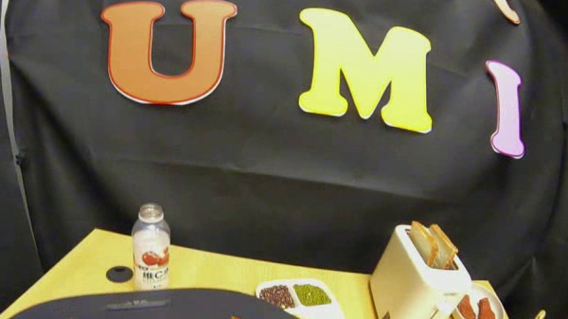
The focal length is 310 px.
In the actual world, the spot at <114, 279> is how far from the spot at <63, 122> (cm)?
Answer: 47.2 centimeters
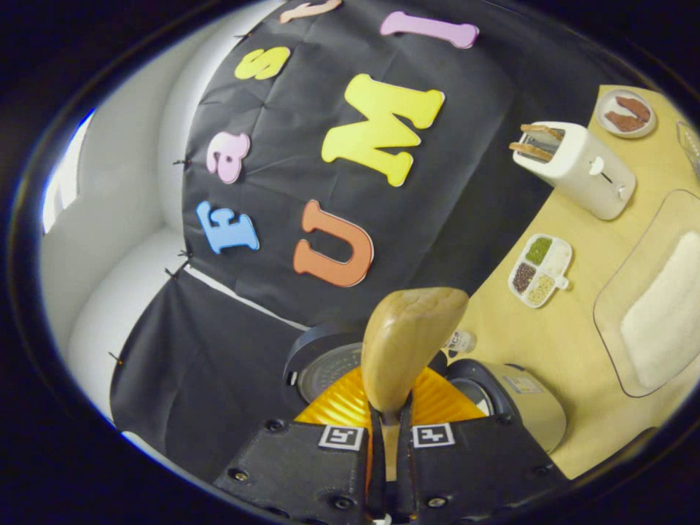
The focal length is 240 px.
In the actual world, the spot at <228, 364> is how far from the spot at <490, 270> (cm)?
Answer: 112.0 centimeters
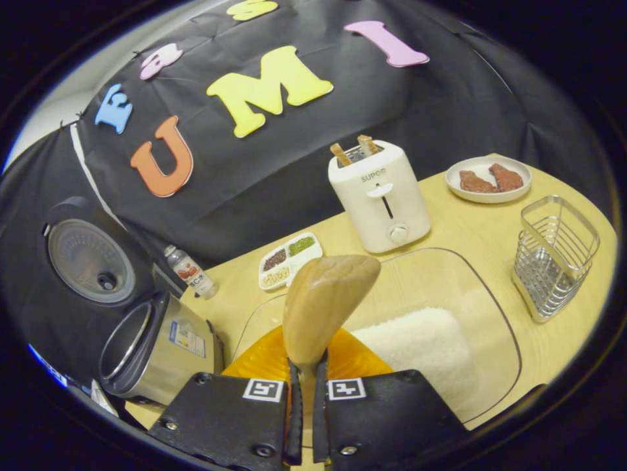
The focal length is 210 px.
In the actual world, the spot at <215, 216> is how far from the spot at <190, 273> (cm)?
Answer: 29.5 centimeters
